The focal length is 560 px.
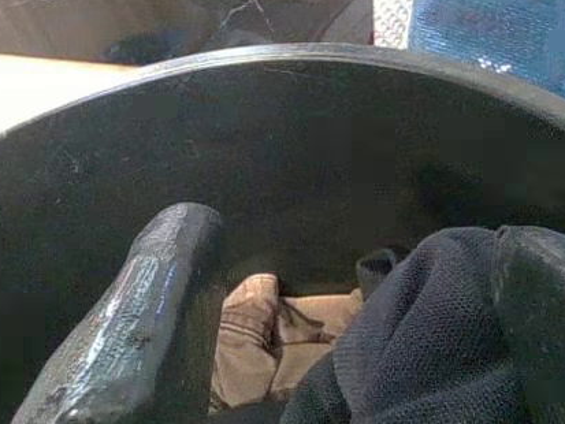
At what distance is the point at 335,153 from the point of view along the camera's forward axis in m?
0.230

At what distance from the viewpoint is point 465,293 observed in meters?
0.104

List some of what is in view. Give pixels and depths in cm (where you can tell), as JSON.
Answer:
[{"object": "beige cloth", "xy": [260, 326], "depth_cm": 27.6}, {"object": "dark mesh garment", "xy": [419, 415]}]

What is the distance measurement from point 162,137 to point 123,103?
2.2 centimetres

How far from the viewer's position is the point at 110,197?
0.255 metres

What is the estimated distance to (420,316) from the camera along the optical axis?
10.7 cm

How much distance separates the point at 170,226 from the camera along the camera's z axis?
8.8 centimetres

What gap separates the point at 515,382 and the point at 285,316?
0.207 metres

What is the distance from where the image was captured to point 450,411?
0.092m

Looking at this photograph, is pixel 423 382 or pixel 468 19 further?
pixel 468 19

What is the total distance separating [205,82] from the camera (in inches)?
8.84

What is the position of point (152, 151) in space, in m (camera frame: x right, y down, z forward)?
(-0.057, -0.027, 0.245)

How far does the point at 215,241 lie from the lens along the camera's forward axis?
9.1cm

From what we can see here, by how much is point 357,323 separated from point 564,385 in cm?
6.0

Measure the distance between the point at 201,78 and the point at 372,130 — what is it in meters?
0.072

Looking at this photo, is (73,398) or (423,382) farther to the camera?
(423,382)

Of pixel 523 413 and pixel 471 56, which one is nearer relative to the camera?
pixel 523 413

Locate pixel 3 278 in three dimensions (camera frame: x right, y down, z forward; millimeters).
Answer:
(-124, 29, 254)
